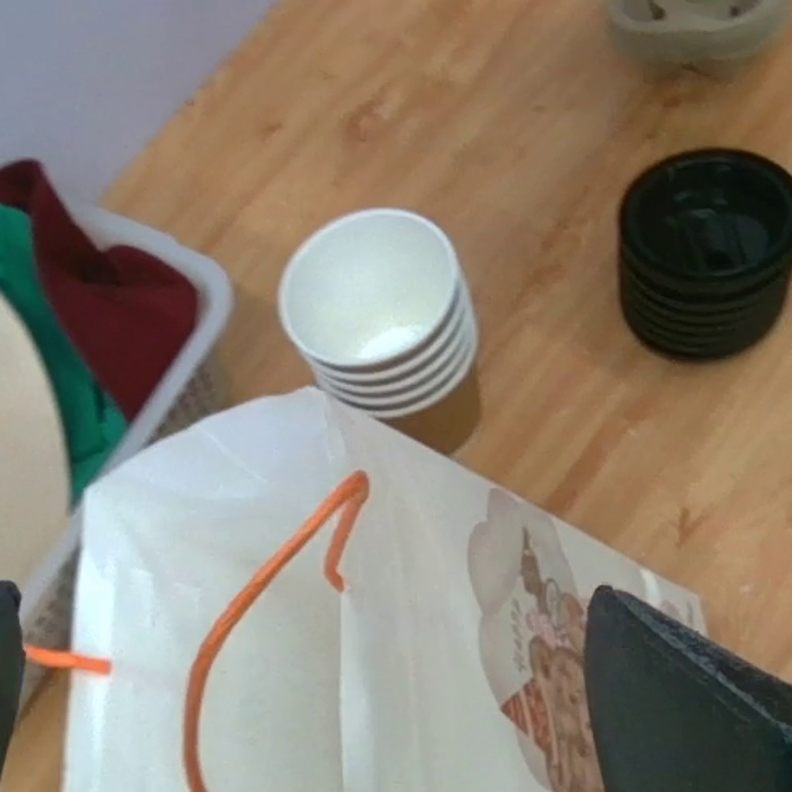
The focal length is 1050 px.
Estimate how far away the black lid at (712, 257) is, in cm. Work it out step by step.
Physical size ≈ 10.8 cm
Edges: (712, 149), (712, 358)
Size in pixels = 358 − 149 = 209 px
Distance = focal length × physical size / size in pixels = 1050 × 10.8 / 209 = 54.3 cm
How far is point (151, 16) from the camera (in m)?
0.76
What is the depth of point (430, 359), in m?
0.50
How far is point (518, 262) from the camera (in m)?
0.66
